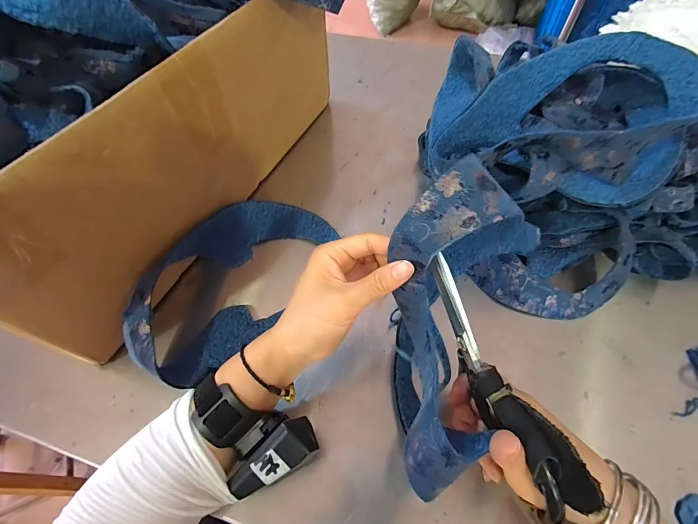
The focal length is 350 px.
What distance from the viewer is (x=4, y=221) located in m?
0.227

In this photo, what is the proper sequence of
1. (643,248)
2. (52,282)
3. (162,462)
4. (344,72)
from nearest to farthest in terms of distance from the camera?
1. (162,462)
2. (52,282)
3. (643,248)
4. (344,72)

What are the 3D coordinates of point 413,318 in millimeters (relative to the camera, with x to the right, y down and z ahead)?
(48, 42, 259)

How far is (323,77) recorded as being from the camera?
0.538m

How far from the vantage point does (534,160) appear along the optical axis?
0.316 metres

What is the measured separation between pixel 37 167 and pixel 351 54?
629 millimetres

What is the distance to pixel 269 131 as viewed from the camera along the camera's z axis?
461 millimetres

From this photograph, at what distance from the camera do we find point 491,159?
0.340 m

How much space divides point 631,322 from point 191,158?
19.50 inches

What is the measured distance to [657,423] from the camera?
1.042 ft

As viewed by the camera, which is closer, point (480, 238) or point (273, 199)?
point (480, 238)

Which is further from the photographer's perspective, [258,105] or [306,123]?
[306,123]

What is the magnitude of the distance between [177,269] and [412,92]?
1.617ft

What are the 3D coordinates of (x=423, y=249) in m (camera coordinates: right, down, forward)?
(0.050, -0.009, 0.234)

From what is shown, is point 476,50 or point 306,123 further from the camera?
point 306,123

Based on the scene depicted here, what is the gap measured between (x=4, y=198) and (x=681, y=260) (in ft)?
1.992

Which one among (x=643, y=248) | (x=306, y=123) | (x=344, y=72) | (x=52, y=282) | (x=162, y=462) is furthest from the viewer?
(x=344, y=72)

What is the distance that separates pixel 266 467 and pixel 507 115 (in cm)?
41.3

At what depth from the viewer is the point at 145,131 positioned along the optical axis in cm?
29.1

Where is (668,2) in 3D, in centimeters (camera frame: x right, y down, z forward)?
(52.0, -42.3, 56.3)

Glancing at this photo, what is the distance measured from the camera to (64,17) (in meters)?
0.271

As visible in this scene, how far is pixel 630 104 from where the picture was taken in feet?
1.242

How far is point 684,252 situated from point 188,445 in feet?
1.661
